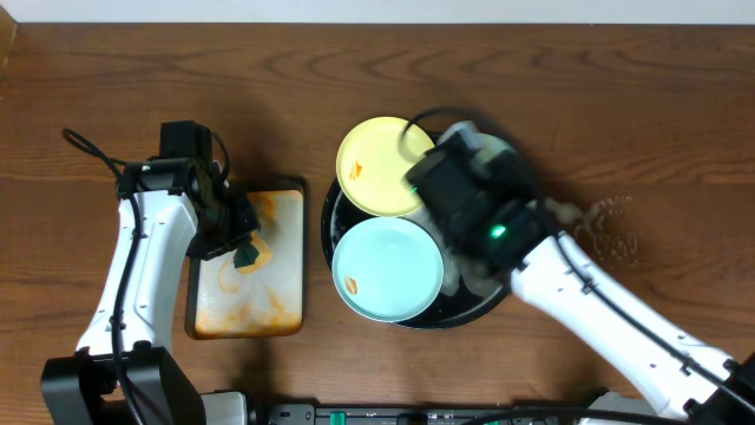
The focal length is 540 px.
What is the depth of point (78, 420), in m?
0.416
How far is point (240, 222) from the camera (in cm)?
72.9
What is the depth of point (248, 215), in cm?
73.0
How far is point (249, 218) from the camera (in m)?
0.729
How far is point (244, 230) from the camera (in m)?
0.725
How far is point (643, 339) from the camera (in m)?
0.438
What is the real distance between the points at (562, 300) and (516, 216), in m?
0.093
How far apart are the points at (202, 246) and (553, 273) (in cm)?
46.3
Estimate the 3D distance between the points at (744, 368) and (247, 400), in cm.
54.9
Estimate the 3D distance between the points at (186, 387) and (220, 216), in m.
0.265
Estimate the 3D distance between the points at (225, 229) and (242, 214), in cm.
3.6
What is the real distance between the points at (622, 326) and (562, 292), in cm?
5.5
